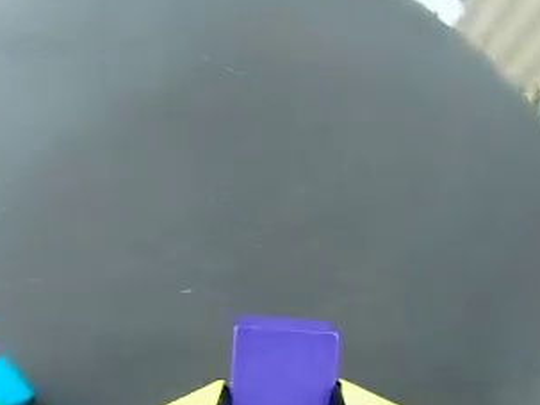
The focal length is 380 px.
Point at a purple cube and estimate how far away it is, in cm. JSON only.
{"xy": [284, 359], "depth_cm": 10.9}
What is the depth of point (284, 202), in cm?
17.7
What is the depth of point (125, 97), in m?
0.186
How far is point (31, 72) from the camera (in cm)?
19.2
